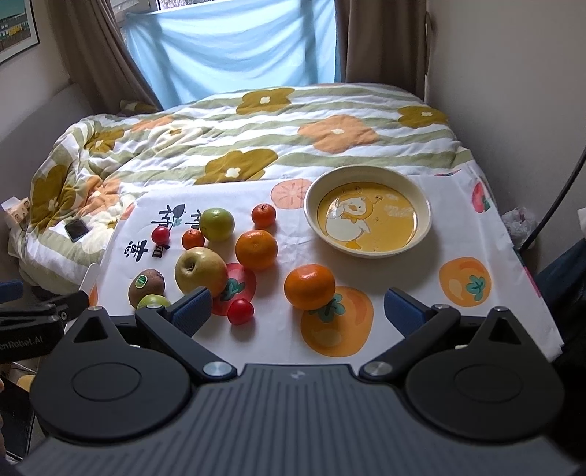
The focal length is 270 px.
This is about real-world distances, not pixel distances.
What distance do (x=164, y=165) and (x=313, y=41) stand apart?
113.7cm

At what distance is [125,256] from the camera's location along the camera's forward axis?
415 millimetres

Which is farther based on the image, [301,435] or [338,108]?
[338,108]

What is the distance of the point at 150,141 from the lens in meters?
1.065

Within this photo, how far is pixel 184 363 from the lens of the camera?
6.0cm

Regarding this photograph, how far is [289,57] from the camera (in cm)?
143.2

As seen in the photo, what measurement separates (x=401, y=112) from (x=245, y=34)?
1020mm

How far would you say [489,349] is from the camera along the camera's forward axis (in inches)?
2.14

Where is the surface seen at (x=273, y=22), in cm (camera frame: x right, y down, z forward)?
(-13.3, -117.6, 126.5)

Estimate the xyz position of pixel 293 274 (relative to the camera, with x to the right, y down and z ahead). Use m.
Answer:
(-0.003, 0.059, 0.324)

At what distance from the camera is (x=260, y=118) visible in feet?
3.624

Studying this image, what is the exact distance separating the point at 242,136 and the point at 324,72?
2.882ft

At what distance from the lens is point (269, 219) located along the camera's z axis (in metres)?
0.426

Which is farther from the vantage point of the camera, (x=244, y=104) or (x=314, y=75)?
(x=314, y=75)

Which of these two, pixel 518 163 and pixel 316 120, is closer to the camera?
pixel 518 163

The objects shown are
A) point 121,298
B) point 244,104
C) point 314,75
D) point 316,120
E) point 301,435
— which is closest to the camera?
point 301,435

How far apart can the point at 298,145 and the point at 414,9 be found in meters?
1.084

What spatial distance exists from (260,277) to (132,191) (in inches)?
30.99

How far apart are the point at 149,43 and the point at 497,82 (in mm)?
1860

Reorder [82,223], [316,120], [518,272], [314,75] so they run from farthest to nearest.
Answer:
1. [314,75]
2. [316,120]
3. [82,223]
4. [518,272]

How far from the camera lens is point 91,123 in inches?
41.34

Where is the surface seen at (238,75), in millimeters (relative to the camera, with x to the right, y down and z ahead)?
(-358, -923, 1490)

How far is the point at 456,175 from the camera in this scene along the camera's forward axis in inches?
18.55
